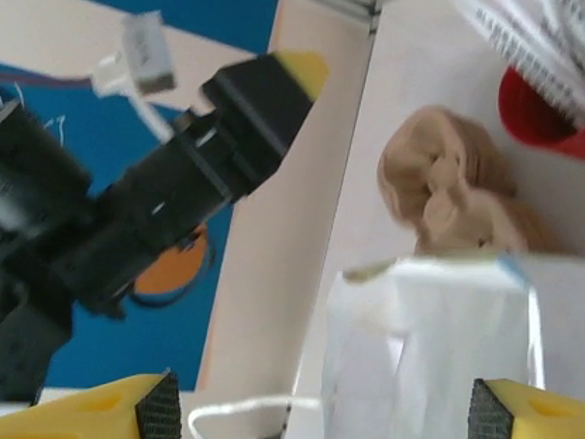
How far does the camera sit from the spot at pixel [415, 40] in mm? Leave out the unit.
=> 721
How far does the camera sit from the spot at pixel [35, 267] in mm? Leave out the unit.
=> 330
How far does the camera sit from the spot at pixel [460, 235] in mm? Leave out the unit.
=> 479
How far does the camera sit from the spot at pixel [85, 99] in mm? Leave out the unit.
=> 739
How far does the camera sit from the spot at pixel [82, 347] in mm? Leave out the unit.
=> 784
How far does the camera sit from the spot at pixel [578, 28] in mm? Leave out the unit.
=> 342
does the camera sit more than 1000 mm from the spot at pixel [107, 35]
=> No
